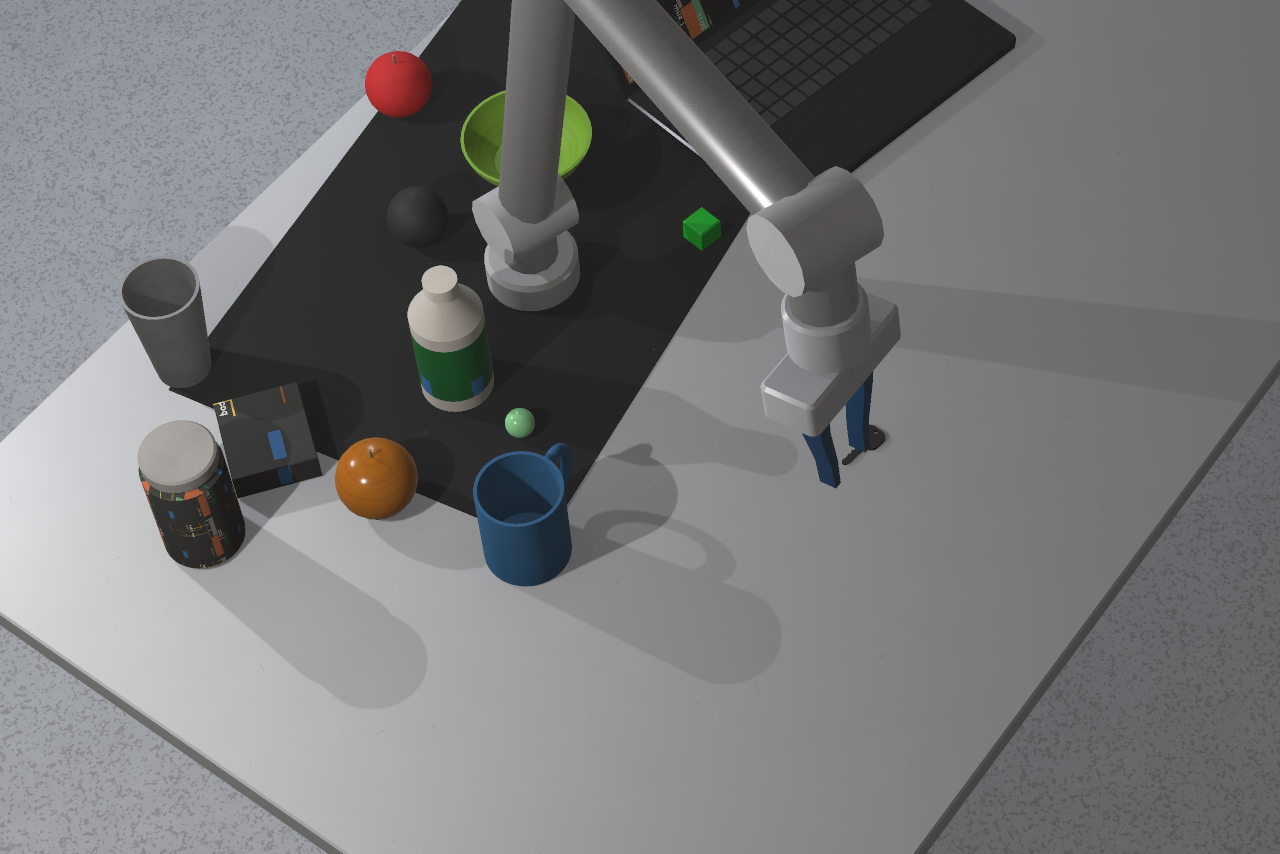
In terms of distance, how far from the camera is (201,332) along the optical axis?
7.403 feet

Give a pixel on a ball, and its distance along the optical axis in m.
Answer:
(519, 422), 2.231 m

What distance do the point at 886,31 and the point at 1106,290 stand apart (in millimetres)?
362

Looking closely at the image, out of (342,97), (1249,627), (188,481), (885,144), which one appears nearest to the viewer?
(188,481)

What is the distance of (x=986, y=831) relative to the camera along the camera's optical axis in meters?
2.695

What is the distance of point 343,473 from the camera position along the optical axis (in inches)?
85.47

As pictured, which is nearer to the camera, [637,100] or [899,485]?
[899,485]

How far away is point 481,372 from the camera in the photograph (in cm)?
224.4

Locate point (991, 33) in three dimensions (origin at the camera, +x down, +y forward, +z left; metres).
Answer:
(-0.378, 2.485, -0.337)

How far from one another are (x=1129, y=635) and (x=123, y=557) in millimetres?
1161

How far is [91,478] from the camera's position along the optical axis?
7.380 ft

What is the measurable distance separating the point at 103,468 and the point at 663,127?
612mm

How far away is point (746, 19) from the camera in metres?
2.511

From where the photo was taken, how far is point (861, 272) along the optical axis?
2.340m

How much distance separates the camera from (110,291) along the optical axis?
10.413 feet

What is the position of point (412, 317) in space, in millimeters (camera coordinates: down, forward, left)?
(-93, 2198, 193)

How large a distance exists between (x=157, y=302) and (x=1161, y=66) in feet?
3.181

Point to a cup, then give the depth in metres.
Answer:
(168, 318), 2.204 metres

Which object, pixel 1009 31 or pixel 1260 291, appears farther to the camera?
pixel 1009 31
